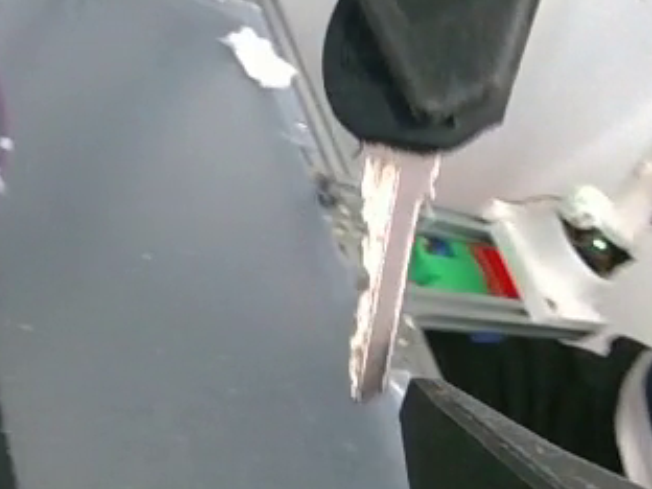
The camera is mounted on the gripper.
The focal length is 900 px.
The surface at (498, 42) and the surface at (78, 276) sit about 0.52 m from each other.
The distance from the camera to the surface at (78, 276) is 0.60 m.
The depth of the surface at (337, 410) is 0.73 m.
